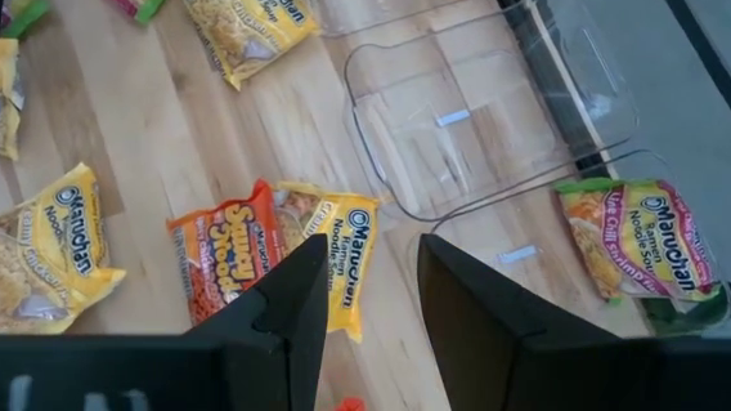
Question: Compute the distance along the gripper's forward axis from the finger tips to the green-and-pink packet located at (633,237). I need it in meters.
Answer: 0.259 m

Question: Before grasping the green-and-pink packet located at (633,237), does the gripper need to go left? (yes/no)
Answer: no

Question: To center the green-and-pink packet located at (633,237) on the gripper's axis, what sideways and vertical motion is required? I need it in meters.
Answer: right by 0.278 m, down by 0.134 m

